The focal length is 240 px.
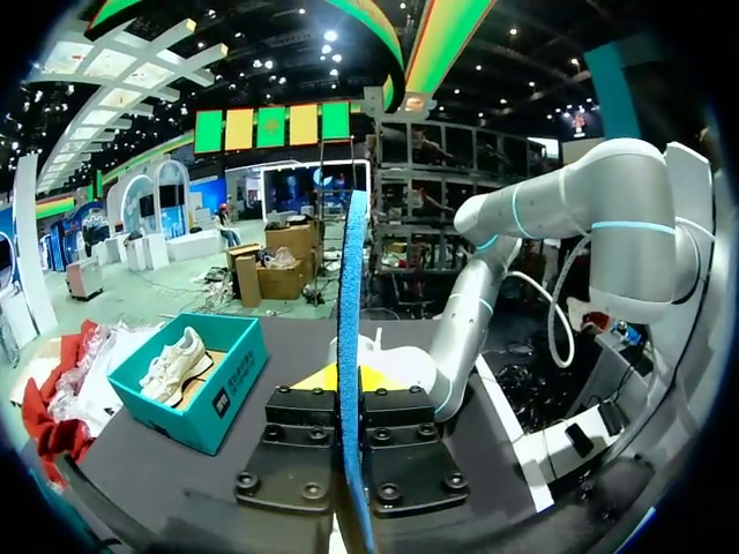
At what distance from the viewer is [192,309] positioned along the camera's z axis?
2518 mm

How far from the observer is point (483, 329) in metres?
0.403

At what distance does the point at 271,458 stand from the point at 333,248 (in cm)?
437.7

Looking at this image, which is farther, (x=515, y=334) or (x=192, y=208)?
(x=192, y=208)

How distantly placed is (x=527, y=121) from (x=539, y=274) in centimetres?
575.0

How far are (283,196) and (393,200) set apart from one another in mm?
4692

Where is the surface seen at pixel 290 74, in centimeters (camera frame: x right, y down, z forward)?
(-180.8, -530.4, 467.0)

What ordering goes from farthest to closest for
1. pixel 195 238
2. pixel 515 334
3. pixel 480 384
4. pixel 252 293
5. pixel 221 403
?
pixel 195 238 > pixel 252 293 > pixel 515 334 > pixel 480 384 > pixel 221 403

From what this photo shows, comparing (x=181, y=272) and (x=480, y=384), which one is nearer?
(x=480, y=384)

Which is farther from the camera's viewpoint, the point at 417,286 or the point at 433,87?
the point at 433,87

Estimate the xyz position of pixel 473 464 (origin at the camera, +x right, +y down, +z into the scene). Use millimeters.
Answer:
(221, 365, 323)

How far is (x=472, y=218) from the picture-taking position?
46.2 centimetres

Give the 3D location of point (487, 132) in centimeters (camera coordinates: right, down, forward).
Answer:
(115.0, -127.1, 168.7)

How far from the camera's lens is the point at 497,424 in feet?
1.335

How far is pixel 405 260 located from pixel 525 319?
57.61 inches

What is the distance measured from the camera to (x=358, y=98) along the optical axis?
5.763 m

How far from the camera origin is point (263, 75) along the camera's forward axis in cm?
449.5

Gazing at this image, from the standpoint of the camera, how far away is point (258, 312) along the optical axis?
2.602 meters

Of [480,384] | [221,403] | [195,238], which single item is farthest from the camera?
[195,238]

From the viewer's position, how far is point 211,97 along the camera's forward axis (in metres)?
4.694

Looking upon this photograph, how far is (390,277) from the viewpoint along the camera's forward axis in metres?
2.584

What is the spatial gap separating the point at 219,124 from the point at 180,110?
1621mm

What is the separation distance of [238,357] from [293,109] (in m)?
7.185
